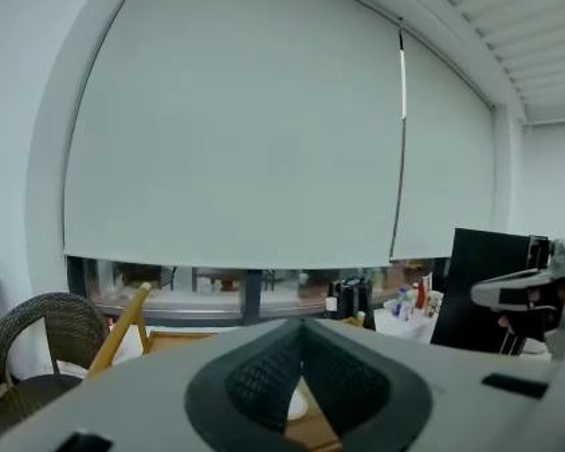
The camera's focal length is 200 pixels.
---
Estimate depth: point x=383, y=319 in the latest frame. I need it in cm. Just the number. 119.1
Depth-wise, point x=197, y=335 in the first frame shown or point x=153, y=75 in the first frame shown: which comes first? point x=197, y=335 in the first frame shown
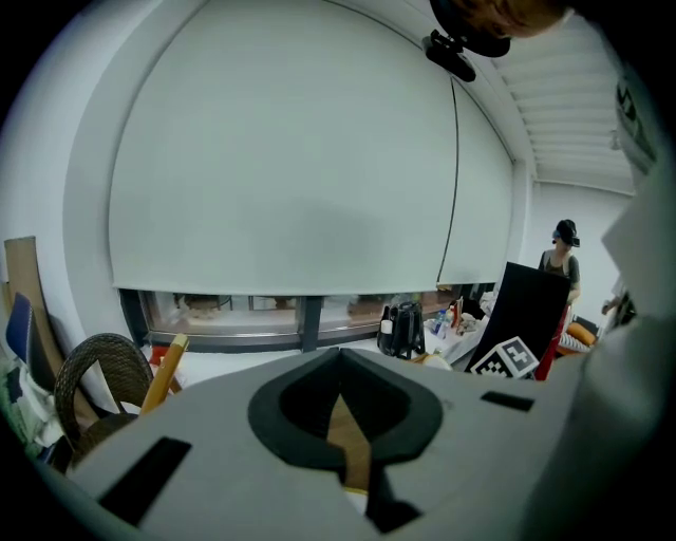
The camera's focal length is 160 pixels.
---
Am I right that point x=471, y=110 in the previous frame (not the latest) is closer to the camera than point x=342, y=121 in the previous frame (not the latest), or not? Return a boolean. false
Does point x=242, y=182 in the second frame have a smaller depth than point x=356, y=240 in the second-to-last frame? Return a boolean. true
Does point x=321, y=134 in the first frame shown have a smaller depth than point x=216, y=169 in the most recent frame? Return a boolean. false
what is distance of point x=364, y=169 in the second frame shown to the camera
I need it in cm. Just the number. 60.2
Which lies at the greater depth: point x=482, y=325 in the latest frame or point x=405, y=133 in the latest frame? point x=482, y=325 in the latest frame
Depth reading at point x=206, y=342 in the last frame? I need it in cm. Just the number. 63.5
